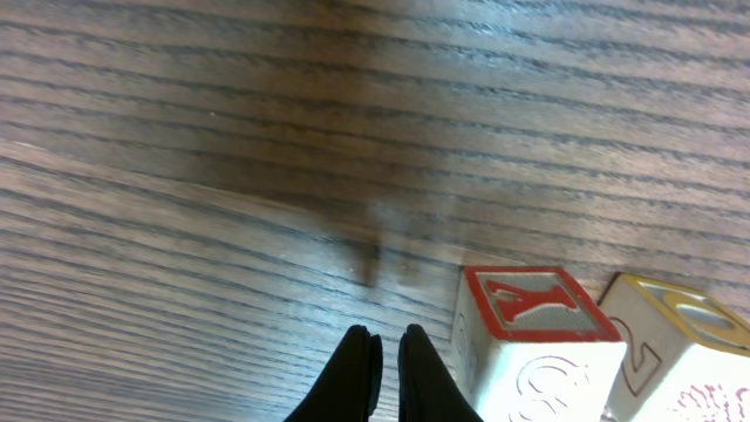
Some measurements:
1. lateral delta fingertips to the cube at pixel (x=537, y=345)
right: 3.5 centimetres
